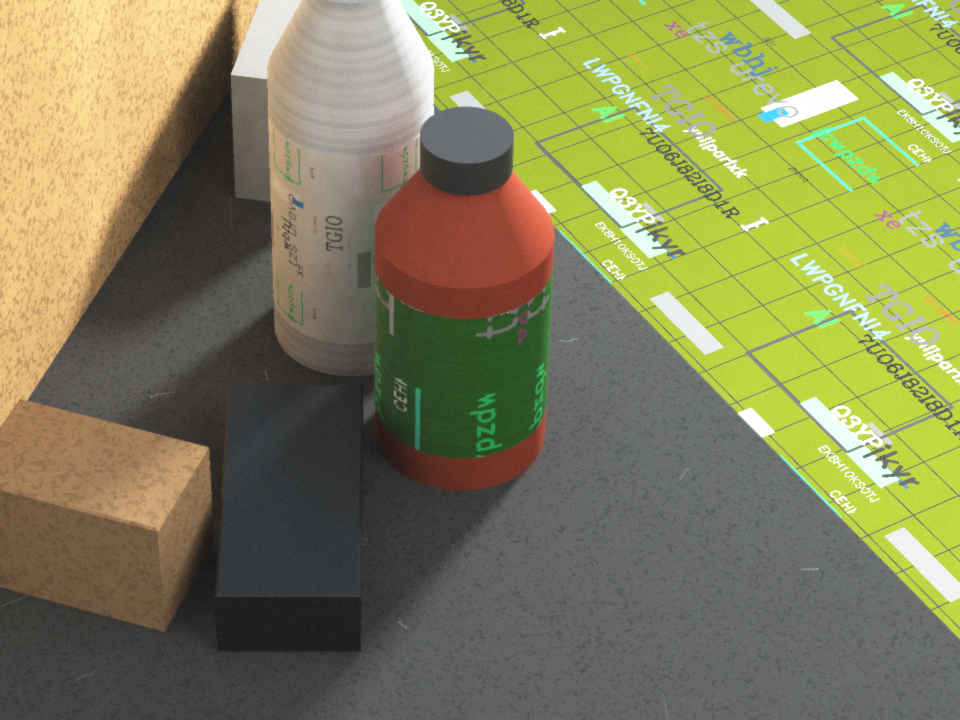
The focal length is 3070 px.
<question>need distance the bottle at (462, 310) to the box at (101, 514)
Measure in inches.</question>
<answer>5.2 in</answer>
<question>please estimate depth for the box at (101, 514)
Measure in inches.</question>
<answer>37.9 in</answer>
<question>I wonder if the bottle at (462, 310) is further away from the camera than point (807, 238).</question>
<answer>nope</answer>
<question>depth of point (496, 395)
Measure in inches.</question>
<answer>40.0 in</answer>
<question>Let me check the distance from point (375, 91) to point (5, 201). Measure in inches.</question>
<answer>5.0 in</answer>
